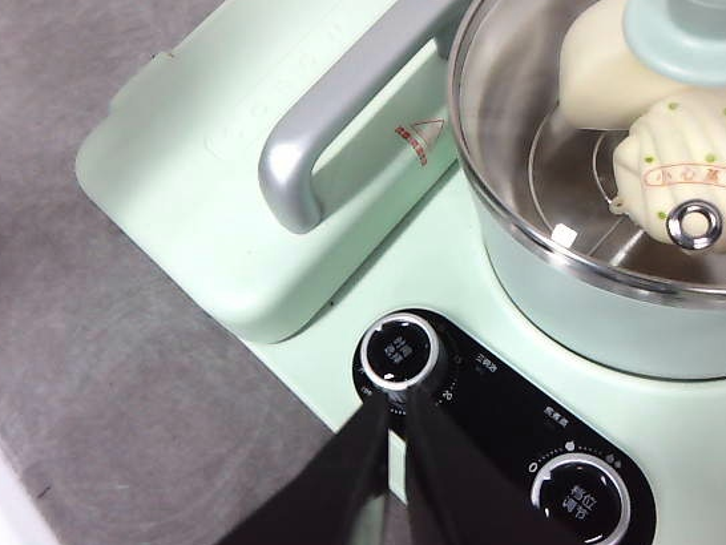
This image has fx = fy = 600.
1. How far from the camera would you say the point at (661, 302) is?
Its depth is about 16.1 cm.
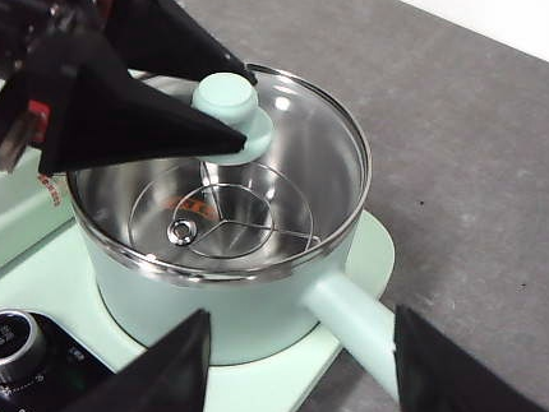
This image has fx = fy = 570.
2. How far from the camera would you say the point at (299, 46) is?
Its depth is about 63.4 cm.
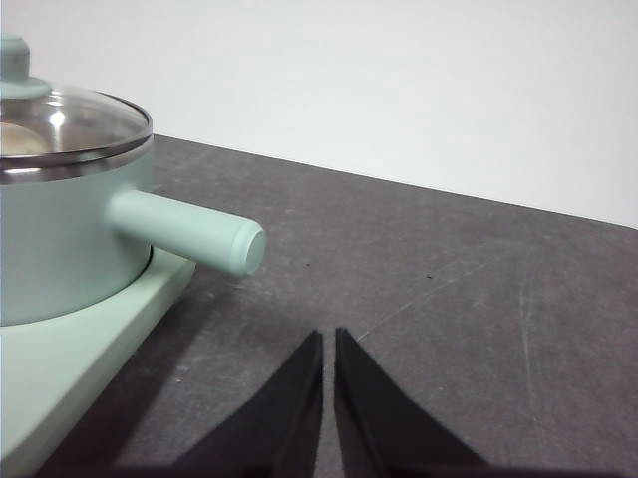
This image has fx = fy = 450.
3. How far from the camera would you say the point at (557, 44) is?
Its depth is about 62.9 cm.
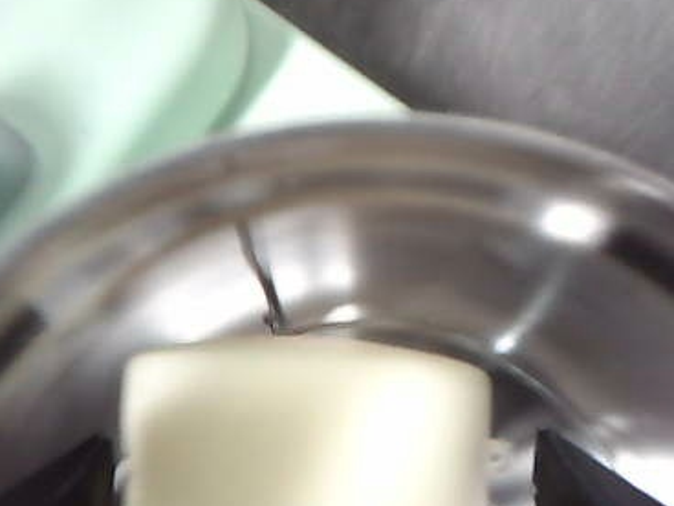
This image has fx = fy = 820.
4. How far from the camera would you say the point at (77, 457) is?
Its depth is about 11.1 cm.
